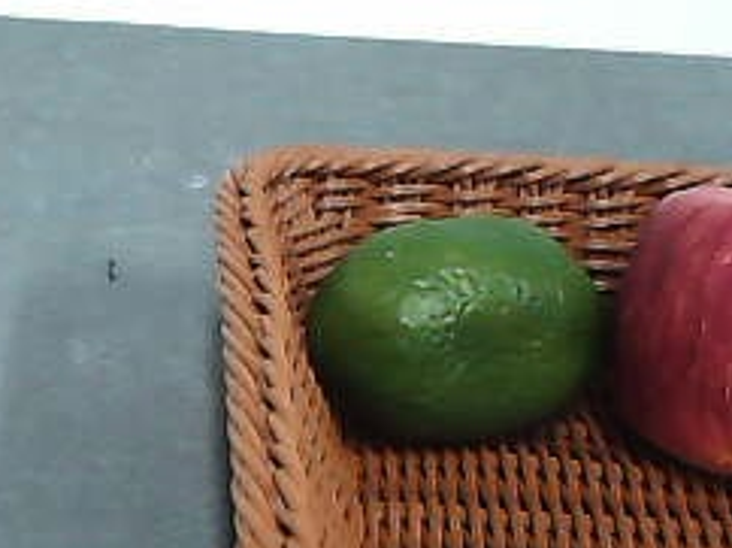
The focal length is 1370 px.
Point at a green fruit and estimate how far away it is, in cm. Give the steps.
Pixel: (452, 328)
Edge pixels: (455, 219), (455, 440)
Size in pixels = 440 - 219 = 221 px
Actual size ≈ 5.7 cm
Distance from the camera = focal length × actual size / size in pixels = 1370 × 5.7 / 221 = 35.3 cm
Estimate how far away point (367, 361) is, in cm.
34.2
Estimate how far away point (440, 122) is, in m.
0.618
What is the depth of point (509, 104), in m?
0.645
